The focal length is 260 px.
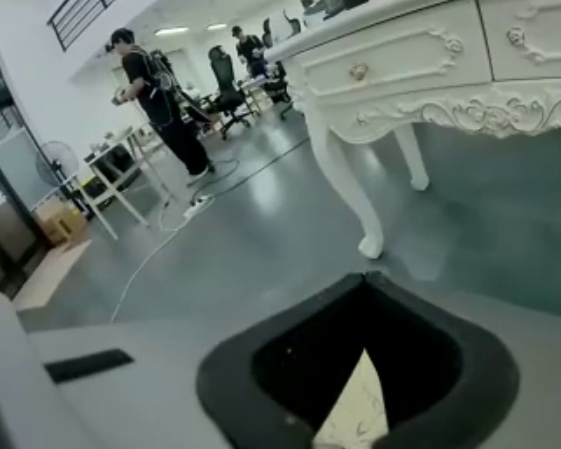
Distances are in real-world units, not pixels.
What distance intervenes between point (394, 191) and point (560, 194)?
675mm

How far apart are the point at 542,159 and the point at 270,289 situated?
1.21 m

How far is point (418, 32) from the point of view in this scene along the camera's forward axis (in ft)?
0.84

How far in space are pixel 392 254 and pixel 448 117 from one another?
0.64m

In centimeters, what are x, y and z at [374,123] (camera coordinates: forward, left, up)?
(44.4, -17.0, 18.5)

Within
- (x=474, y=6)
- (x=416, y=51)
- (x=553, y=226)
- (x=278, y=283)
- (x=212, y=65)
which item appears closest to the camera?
(x=474, y=6)

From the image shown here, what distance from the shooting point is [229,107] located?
11.319 ft

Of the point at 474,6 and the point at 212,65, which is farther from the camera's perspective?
the point at 212,65

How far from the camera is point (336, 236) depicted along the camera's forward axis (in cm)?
110.9

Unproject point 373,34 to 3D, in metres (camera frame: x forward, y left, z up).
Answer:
(0.308, -0.125, 0.281)

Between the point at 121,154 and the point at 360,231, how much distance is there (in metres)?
3.61

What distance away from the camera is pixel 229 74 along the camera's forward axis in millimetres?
3193

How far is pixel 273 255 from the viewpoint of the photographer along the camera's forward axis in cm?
124.8

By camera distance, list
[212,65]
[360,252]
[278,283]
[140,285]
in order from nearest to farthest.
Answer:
[360,252]
[278,283]
[140,285]
[212,65]

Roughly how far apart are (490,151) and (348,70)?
3.090ft

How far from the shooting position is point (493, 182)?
2.577 ft

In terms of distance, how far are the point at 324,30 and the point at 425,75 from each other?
186mm

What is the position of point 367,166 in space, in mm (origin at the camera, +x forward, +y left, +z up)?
(1347, -461, 300)

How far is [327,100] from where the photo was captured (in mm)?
476

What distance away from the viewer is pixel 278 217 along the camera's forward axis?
1.45 m

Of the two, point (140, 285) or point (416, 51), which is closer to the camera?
point (416, 51)

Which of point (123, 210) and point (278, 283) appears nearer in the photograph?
point (278, 283)

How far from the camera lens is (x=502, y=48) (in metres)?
0.19
